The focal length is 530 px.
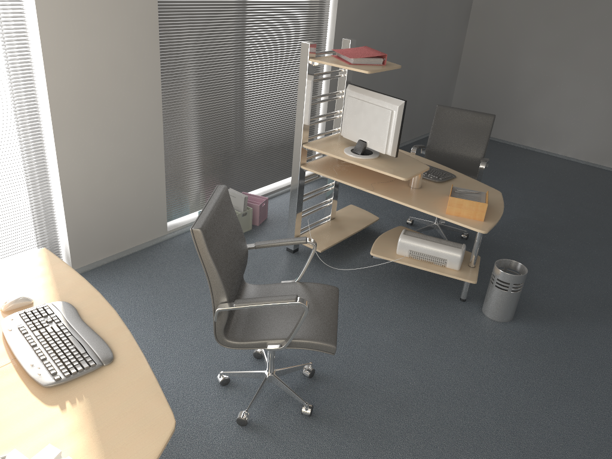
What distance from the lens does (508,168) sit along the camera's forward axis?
6.41 m

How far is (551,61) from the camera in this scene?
671 centimetres

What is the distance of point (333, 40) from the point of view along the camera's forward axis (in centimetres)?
502

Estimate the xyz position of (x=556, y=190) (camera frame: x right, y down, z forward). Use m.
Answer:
(2.77, -0.43, 5.87)

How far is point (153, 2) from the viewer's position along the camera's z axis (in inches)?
134

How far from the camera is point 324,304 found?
261 cm

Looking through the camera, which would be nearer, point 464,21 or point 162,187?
point 162,187

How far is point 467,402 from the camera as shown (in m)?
2.85

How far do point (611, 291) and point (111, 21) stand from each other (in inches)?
157

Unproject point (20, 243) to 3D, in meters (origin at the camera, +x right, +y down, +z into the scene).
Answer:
(-1.79, 0.09, 3.32)

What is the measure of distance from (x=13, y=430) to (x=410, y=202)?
2.48 meters

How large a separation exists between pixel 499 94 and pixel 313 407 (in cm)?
589

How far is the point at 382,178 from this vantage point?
370 cm

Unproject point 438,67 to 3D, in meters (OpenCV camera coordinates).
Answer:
(1.75, -2.13, 6.97)

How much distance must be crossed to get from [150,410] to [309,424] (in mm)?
1143

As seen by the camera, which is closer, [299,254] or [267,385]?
[267,385]

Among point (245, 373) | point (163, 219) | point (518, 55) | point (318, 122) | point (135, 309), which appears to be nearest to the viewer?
point (245, 373)

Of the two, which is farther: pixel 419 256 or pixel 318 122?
pixel 318 122

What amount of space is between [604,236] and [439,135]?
6.16ft

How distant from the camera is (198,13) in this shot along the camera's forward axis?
3.79 meters

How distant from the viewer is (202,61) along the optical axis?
3972 millimetres

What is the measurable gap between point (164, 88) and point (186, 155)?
0.57 m

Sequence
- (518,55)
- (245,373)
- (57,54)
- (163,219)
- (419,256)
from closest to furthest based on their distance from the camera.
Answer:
(245,373) → (57,54) → (419,256) → (163,219) → (518,55)
